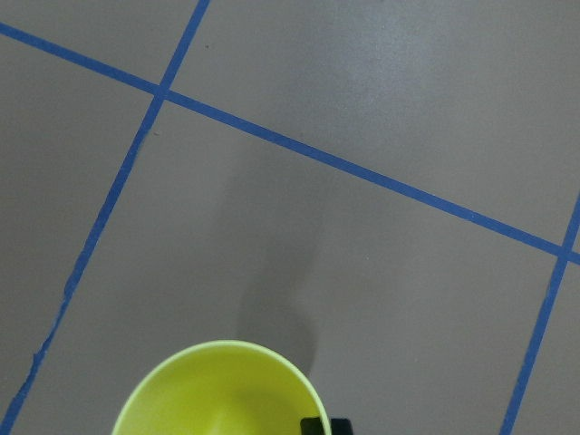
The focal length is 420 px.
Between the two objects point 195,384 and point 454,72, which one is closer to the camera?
point 195,384

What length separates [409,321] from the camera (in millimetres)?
377

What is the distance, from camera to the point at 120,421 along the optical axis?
0.169 m

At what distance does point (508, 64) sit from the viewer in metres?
0.403

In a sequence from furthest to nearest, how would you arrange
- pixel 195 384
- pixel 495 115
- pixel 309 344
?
pixel 495 115 → pixel 309 344 → pixel 195 384

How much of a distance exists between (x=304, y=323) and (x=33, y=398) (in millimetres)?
240

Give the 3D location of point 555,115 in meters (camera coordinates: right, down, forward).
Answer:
(0.256, -0.097, 0.401)

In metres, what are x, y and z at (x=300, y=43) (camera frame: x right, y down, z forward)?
(0.010, -0.164, 0.395)

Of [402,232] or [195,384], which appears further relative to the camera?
[402,232]

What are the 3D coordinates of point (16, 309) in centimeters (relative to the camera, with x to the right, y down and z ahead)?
(-23.8, 8.1, 36.2)

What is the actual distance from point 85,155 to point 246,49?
17.6 centimetres

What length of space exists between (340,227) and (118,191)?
0.665 feet

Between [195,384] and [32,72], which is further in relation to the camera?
[32,72]

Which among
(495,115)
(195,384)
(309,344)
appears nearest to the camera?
(195,384)

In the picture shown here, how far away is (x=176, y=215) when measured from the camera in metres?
0.376

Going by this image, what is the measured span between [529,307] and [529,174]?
12.4 centimetres

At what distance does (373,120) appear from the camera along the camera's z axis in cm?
39.2

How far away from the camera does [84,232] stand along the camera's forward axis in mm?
371

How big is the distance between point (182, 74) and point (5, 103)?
16.1cm

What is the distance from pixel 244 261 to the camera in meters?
0.375

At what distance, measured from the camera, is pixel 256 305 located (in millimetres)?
372

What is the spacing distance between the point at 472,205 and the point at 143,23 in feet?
1.151

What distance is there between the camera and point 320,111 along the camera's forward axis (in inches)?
15.37
